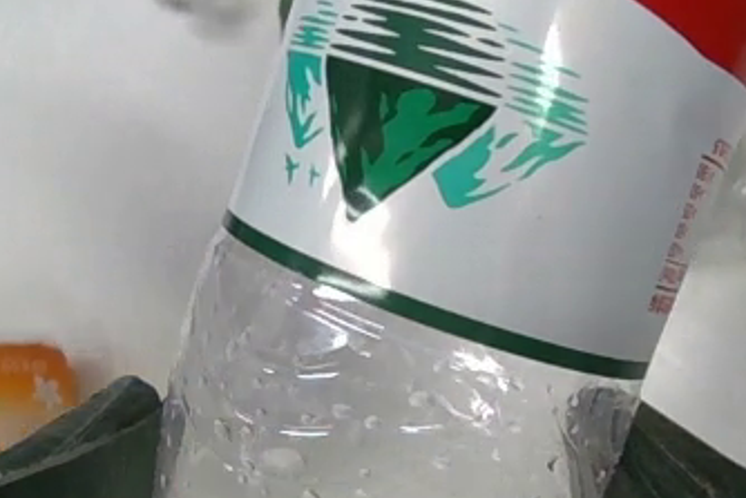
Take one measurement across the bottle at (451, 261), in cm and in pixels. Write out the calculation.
Real span ≈ 5.3 cm
Endpoints: (238, 189), (659, 331)
Apparent span = √((659 - 238)² + (331 - 189)²) = 444 px
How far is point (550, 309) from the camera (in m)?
0.105
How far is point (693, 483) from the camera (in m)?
0.098
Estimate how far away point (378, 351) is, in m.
0.105
